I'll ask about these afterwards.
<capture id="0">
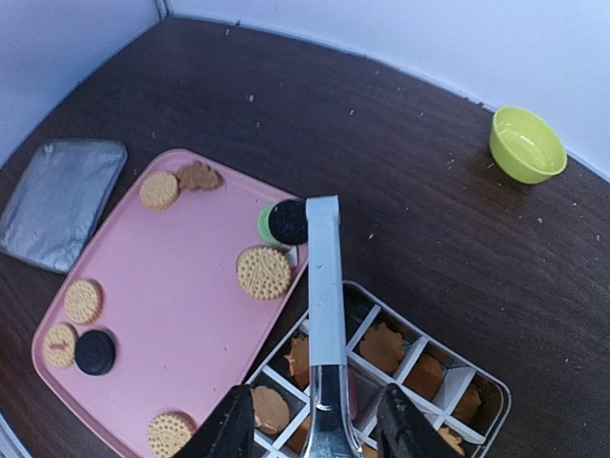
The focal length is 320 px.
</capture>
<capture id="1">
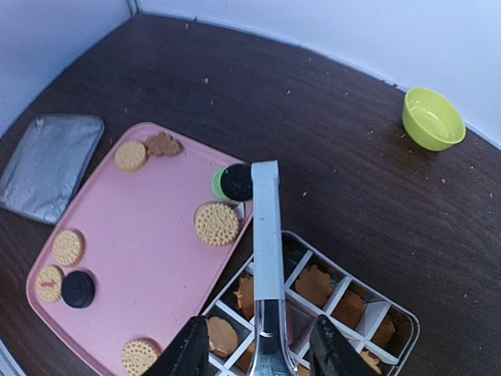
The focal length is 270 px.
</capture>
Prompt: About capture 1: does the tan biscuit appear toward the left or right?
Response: left

